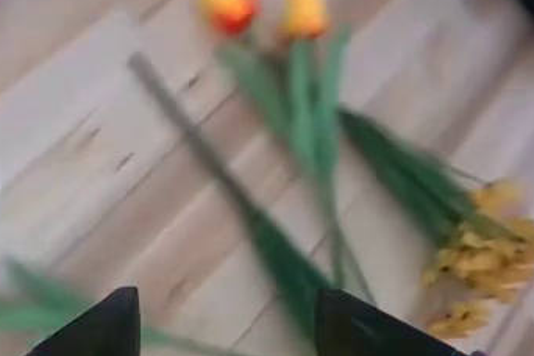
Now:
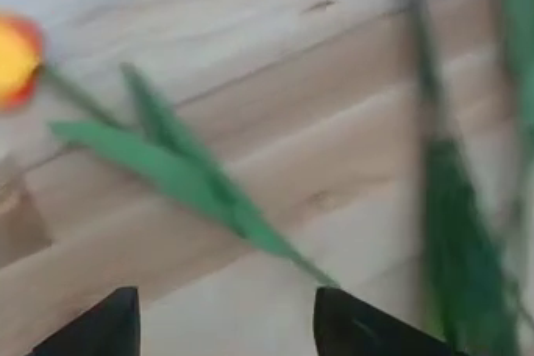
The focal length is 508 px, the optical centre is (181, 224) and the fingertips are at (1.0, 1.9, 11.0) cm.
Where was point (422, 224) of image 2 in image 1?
[267, 271]
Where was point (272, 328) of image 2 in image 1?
out of view
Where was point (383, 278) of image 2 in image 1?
[254, 326]
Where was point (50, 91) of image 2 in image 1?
out of view
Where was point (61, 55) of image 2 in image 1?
out of view
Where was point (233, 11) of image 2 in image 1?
[65, 191]
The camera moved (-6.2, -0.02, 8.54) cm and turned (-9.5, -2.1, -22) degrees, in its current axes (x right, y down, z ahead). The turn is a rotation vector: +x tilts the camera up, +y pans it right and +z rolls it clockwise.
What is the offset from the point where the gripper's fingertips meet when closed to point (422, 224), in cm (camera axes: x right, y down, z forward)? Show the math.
In image 1: (267, 271)
Lens distortion: small
With the camera's turn undone = (267, 271) rotated by (9.5, 2.1, 22) degrees = (277, 221)
Disparity in x = 277 − 422 = -145 px
Pixels from centre = 277 − 181 = 96 px
Depth = (focal length × move right − pixels from centre × move ahead) / disparity = (508 × (-6.2) − 96 × 8.54) / (-145) = (-3149.6 − 819.84) / (-145) = -3969.44 / (-145) = 27.4 cm
Right of the camera = (x − centre x) × depth / focal length = (422 − 181) × 27.4 / 508 = 13.0 cm
Down from the camera = (y − centre y) × depth / focal length = (224 − 224) × 27.4 / 508 = 0.0 cm
From the fingertips = (right, down, depth) − fingertips = (13.0, 0.0, 27.4) − (1.0, 1.9, 11.0) = (12.0, -1.9, 16.4) cm
Between the fingers? no
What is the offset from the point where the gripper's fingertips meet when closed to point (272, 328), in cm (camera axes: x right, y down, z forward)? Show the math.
In image 1: out of view, so can't triangulate
Depth by eye ≈ 25.2 cm
Right of the camera = (x − centre x) × depth / focal length = (272 − 181) × 25.2 / 508 = 4.5 cm
Down from the camera = (y − centre y) × depth / focal length = (328 − 224) × 25.2 / 508 = 5.2 cm
From the fingertips = (right, down, depth) − fingertips = (4.5, 5.2, 25.2) − (1.0, 1.9, 11.0) = (3.5, 3.3, 14.2) cm
Between the fingers? no
